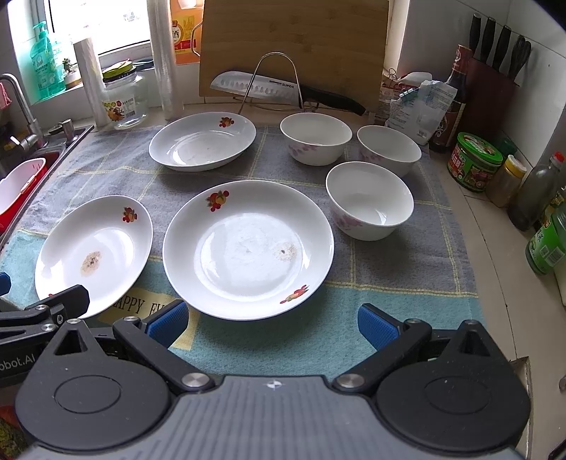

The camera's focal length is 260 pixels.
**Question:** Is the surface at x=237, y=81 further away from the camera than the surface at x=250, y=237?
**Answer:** Yep.

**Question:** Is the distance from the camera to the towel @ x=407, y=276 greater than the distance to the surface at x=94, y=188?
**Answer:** Nope.

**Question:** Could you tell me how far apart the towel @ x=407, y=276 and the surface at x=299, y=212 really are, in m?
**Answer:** 0.153

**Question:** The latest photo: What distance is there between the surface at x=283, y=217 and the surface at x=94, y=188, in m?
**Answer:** 0.324

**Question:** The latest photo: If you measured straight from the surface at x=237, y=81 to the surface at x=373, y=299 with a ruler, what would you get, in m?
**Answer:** 0.441

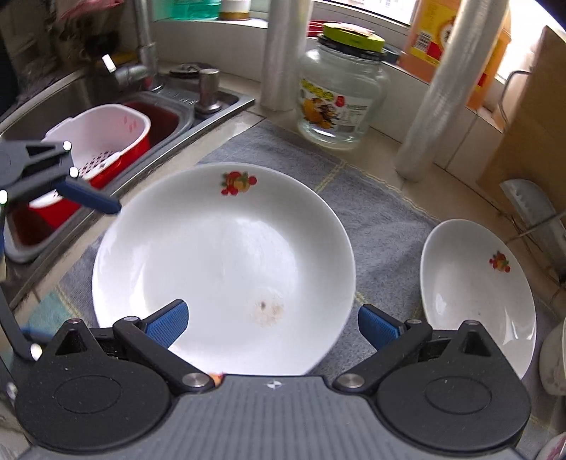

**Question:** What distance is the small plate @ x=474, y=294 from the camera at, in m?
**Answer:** 0.209

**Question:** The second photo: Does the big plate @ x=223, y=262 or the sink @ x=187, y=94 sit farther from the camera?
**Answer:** sink

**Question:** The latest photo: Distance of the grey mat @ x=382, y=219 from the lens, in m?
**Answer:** 0.249

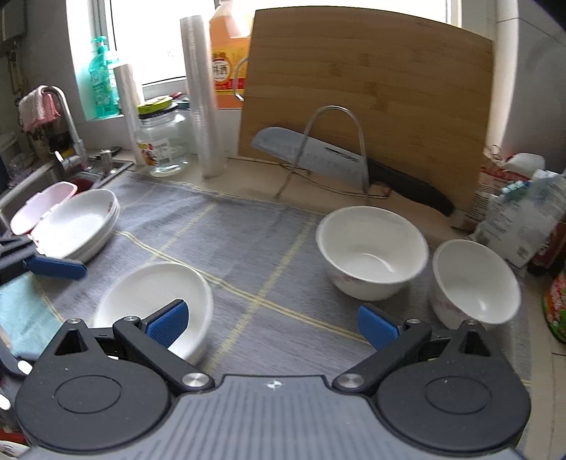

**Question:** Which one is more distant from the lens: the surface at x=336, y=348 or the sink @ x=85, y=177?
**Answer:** sink @ x=85, y=177

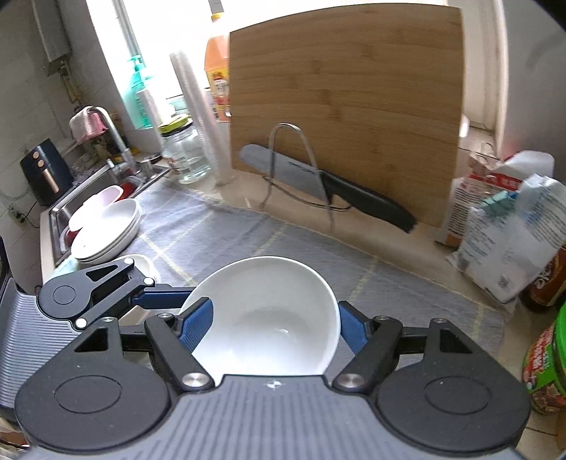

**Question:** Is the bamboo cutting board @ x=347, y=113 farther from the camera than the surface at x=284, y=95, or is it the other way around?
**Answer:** surface at x=284, y=95

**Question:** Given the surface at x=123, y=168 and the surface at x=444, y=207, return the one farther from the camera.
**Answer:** surface at x=123, y=168

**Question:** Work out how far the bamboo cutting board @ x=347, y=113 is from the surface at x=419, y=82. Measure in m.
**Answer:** 0.097

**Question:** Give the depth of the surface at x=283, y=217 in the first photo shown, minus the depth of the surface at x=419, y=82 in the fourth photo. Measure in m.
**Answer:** 0.121

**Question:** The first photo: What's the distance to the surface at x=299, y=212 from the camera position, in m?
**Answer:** 0.314

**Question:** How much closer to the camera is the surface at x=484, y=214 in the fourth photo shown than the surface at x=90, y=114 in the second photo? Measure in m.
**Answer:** 0.120

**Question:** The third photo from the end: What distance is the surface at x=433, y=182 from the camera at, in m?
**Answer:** 0.307

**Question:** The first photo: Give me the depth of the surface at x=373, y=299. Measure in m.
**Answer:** 0.269

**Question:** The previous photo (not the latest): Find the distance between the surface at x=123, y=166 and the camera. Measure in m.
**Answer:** 0.541

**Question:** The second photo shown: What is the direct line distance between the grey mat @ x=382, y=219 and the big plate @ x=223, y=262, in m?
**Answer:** 0.162

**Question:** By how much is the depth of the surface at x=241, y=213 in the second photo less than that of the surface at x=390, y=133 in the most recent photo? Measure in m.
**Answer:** 0.033

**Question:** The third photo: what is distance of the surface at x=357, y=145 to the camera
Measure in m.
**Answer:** 0.312

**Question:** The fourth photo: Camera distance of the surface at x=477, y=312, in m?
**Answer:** 0.212

